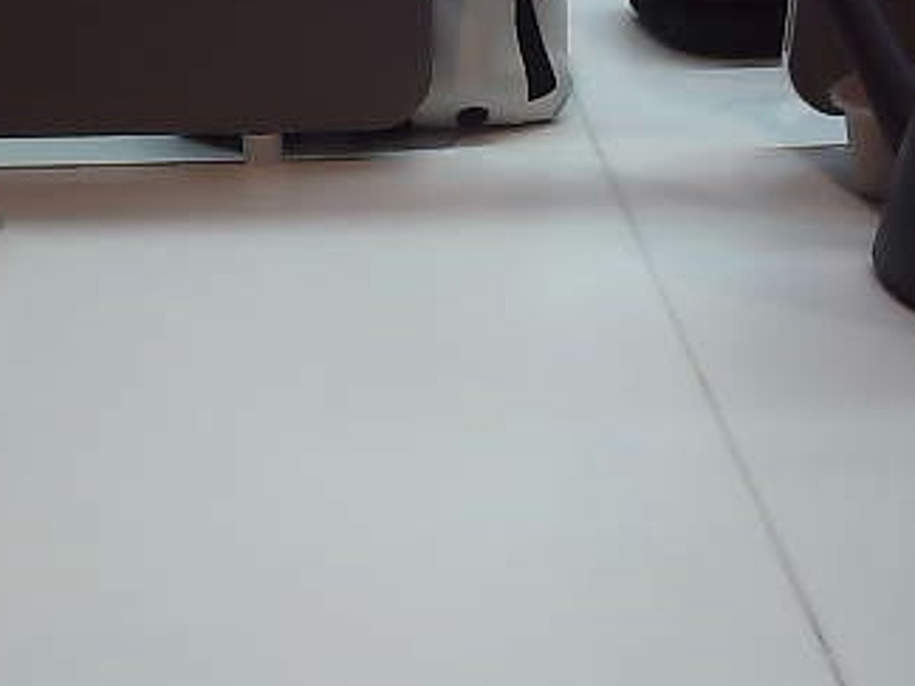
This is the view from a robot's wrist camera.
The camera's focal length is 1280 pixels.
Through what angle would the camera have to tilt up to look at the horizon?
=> 25°.
